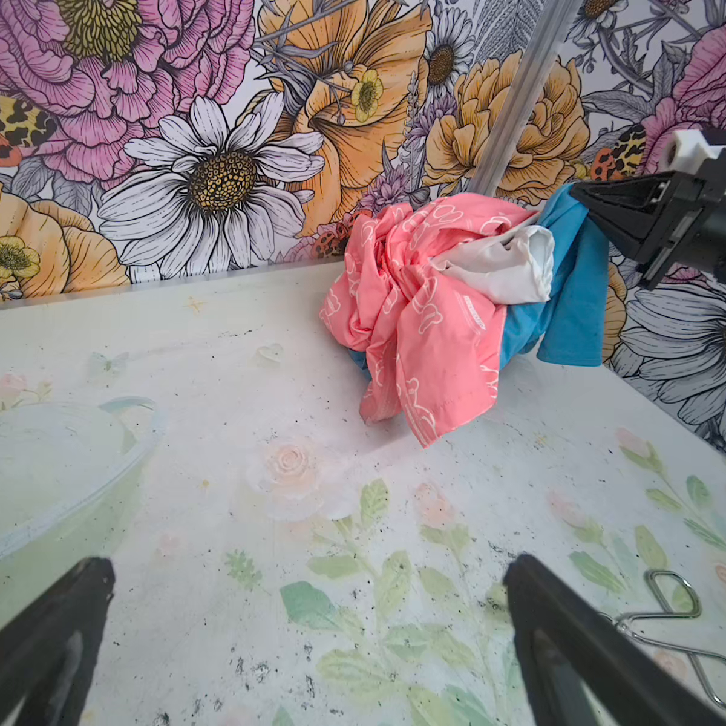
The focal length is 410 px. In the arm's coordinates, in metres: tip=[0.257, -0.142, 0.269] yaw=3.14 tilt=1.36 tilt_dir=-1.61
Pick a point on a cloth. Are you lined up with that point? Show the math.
Cloth: at (422, 323)
Where the gripper would land if lowered vertically: below the image
Gap right in the image ≈ 0.134 m
Gap up in the image ≈ 0.276 m
Image right, in the arm's axes = (cos(yaw), sin(yaw)) = (cos(3.14), sin(3.14)) = (-1.000, 0.002)
Image up, in the arm's axes = (-sin(yaw), cos(yaw)) = (-0.002, -1.000)
Move = gap right * image right + gap up * image up = 0.134 * (-1.000, 0.002) + 0.276 * (-0.002, -1.000) = (-0.135, -0.276) m
New position = tip + move = (0.257, -0.142) + (-0.135, -0.276) = (0.122, -0.418) m
Length of the move = sqrt((-0.135)^2 + (-0.276)^2) = 0.307 m
Lined up (within 0.02 m)? 0.307 >= 0.02, so no
